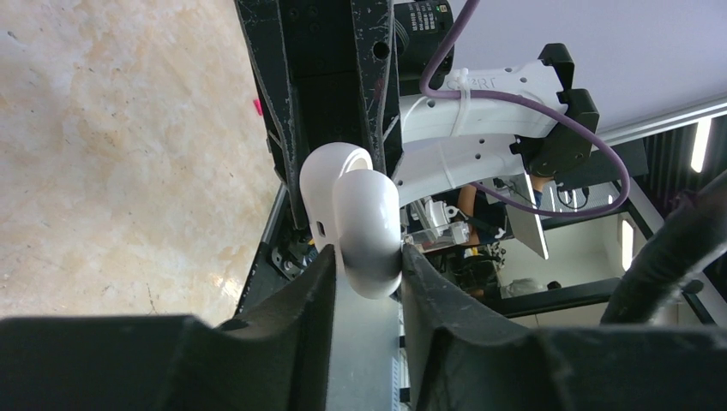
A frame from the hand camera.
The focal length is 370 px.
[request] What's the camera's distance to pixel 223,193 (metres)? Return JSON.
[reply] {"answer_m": 0.453}
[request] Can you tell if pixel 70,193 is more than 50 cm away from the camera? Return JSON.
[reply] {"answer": false}
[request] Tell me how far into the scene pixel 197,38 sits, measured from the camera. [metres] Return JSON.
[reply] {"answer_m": 0.483}
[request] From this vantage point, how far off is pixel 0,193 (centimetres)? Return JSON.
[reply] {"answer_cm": 24.3}
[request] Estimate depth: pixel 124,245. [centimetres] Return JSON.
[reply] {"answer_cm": 31.4}
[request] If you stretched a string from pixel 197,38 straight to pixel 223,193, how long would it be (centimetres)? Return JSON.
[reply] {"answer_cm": 21.2}
